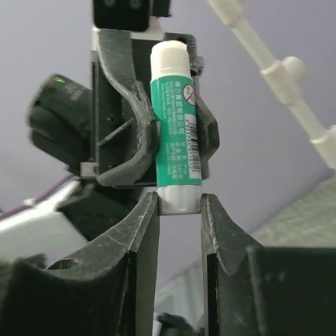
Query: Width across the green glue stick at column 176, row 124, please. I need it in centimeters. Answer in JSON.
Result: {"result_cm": 1.6}
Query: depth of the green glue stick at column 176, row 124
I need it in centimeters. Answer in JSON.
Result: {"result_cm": 14.2}
